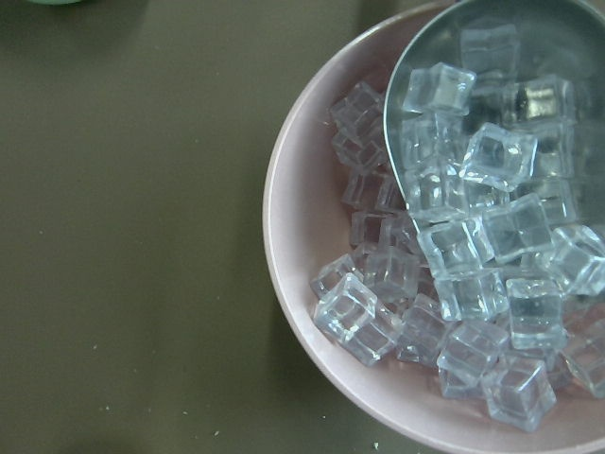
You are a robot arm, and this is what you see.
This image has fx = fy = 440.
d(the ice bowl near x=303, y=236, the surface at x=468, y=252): 0.083 meters
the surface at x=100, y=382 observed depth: 0.286 meters
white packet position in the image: not visible
